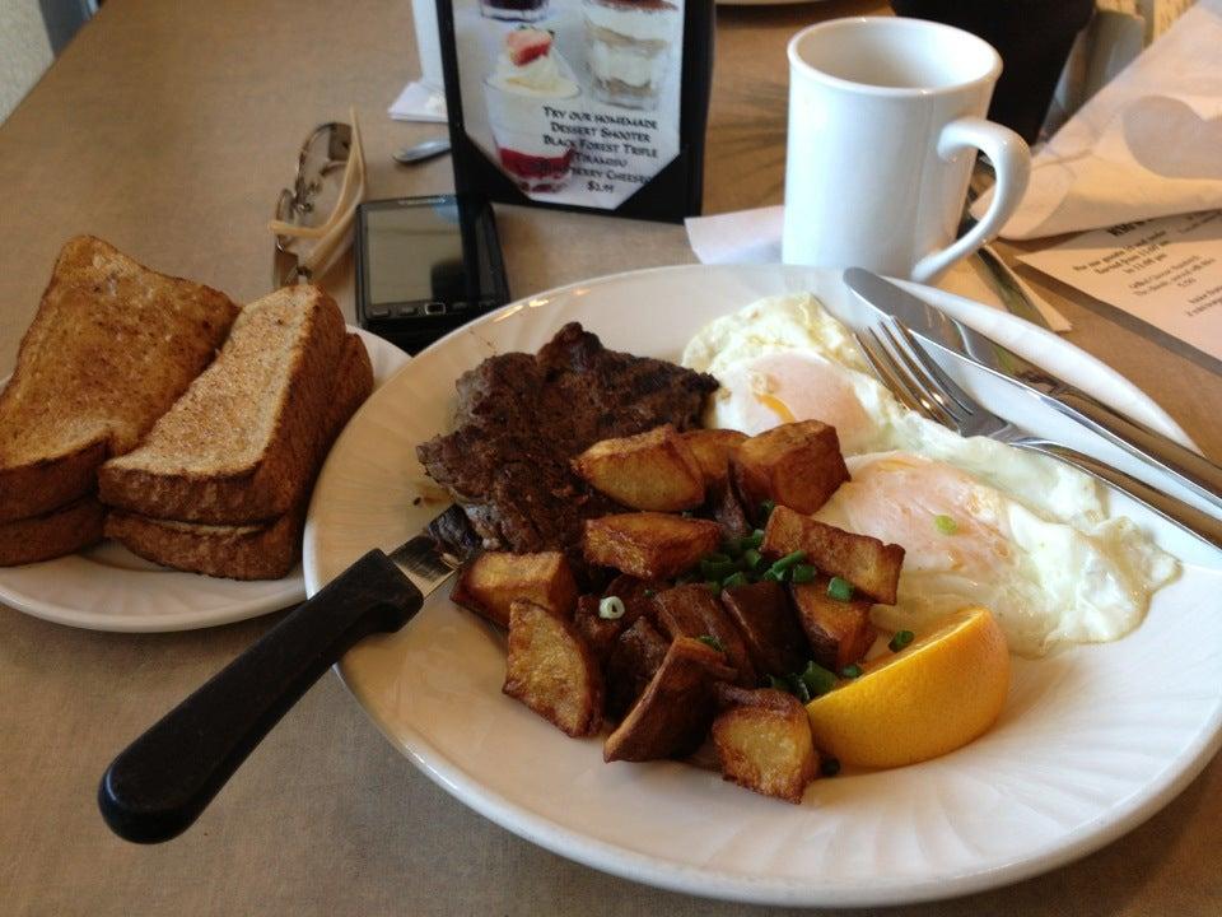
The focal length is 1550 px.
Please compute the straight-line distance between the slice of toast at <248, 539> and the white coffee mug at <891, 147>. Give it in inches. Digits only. 11
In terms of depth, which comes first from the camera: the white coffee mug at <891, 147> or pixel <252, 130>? white coffee mug at <891, 147>
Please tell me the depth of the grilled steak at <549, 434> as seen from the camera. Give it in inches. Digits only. 20
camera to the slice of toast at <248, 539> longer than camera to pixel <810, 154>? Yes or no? no
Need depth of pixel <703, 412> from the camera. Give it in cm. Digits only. 56
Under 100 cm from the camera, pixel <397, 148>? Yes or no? yes
